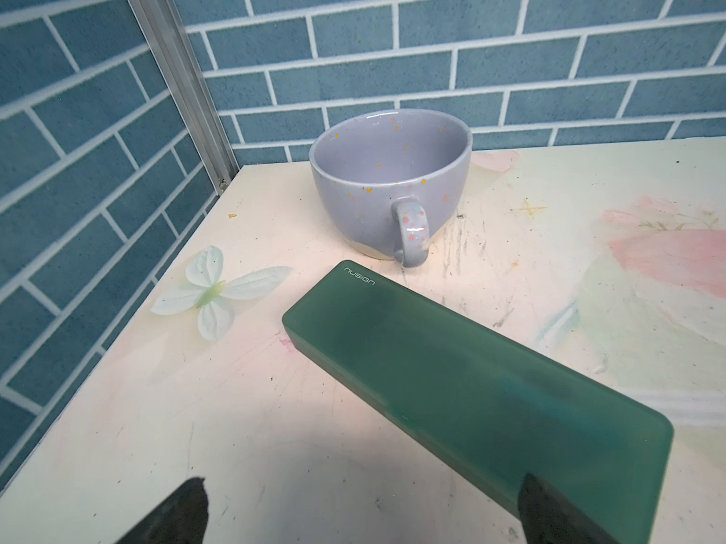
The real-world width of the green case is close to seven centimetres.
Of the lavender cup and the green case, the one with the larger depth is the lavender cup.
